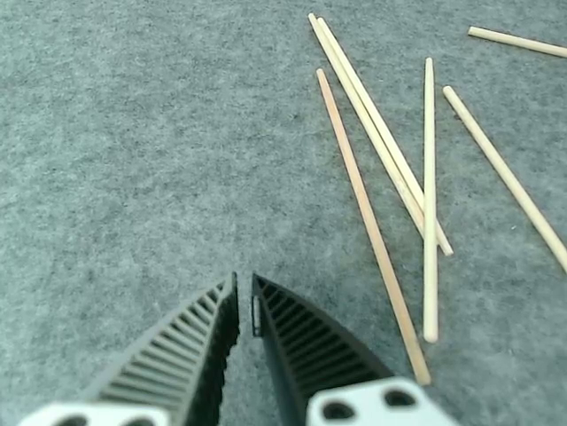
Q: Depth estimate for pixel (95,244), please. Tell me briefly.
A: Close to 19.5cm.
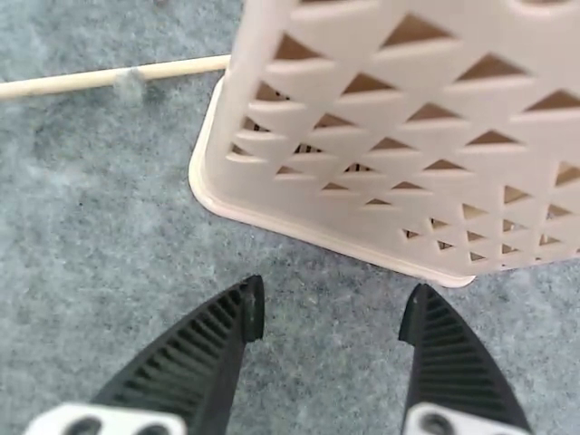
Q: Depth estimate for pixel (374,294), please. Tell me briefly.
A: Close to 17.3cm.
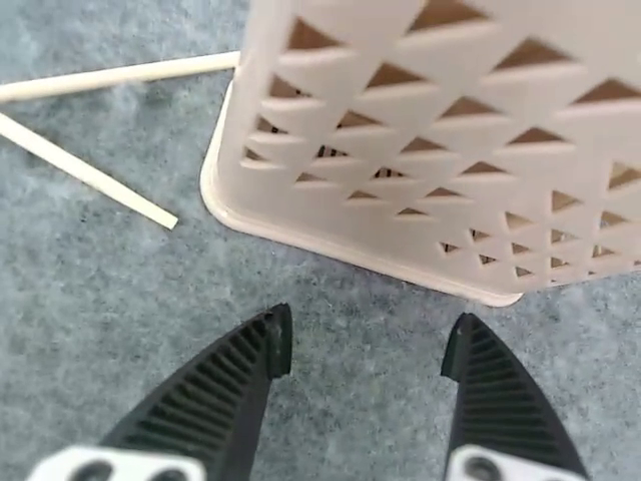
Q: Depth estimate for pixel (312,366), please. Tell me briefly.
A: Close to 15.6cm.
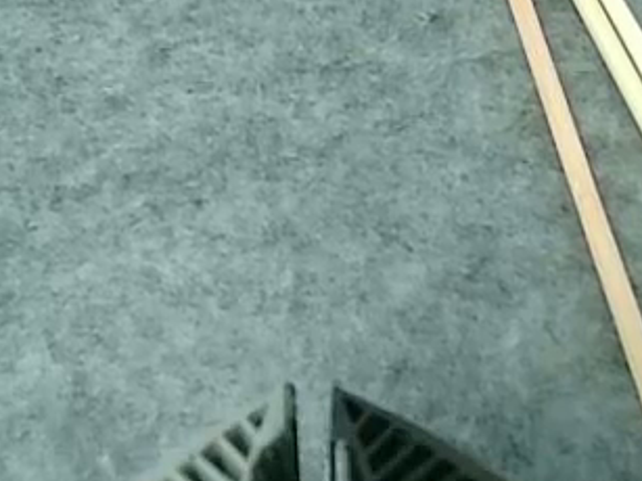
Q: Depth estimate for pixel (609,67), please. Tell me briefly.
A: Close to 23.0cm.
